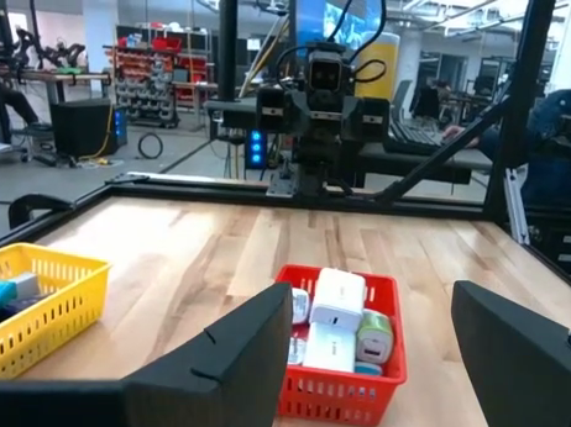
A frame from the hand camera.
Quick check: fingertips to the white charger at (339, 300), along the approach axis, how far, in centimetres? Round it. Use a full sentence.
Looking down the gripper's axis, the fingertips are behind the white charger at (339, 300) by 17 centimetres.
